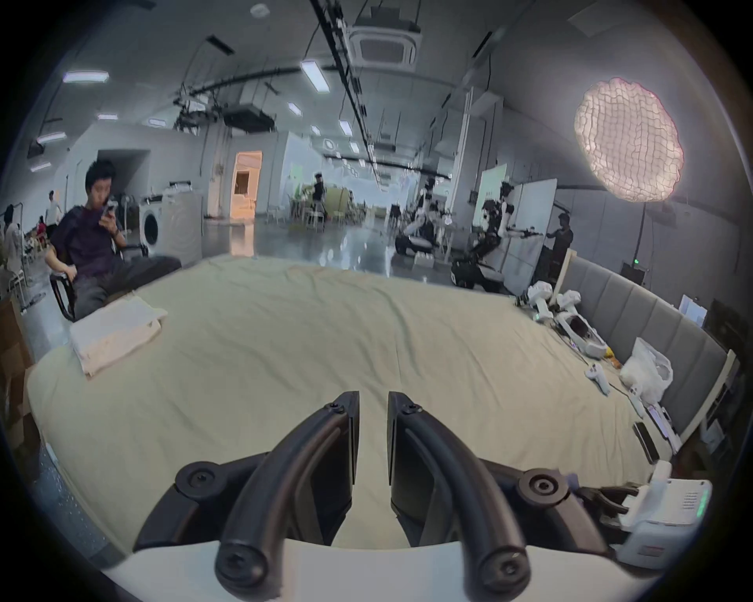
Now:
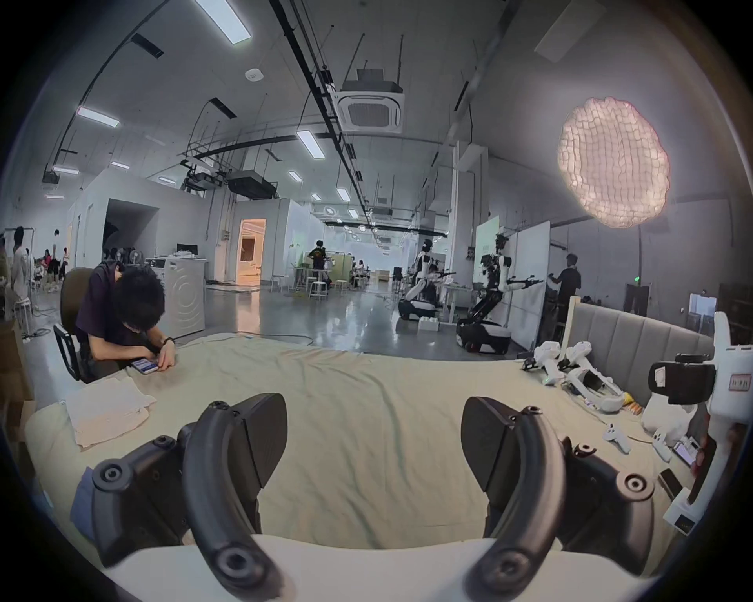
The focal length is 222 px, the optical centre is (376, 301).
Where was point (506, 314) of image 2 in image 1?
[501, 260]
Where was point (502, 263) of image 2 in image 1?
[505, 209]
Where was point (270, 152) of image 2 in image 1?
[269, 85]
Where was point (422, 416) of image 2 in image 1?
[427, 324]
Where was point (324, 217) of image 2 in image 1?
[323, 150]
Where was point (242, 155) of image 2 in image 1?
[239, 89]
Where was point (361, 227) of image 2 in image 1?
[361, 162]
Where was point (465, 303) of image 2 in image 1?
[462, 246]
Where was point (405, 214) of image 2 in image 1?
[408, 152]
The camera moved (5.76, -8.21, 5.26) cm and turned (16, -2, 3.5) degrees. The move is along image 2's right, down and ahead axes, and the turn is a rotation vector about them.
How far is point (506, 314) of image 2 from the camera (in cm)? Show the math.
In image 1: (501, 260)
Lens distortion: too large to triangulate
Depth ~ 333.3 cm
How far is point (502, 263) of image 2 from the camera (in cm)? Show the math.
In image 1: (505, 209)
Lens distortion: too large to triangulate
Depth ~ 234.5 cm
